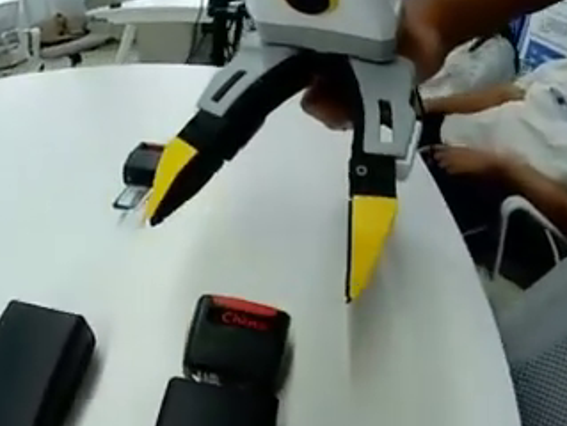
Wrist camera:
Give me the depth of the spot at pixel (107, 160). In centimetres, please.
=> Looking through the camera, the spot at pixel (107, 160) is about 32.9cm away.
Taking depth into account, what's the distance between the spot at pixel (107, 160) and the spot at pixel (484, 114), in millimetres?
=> Straight-line distance, the spot at pixel (107, 160) to the spot at pixel (484, 114): 806mm.
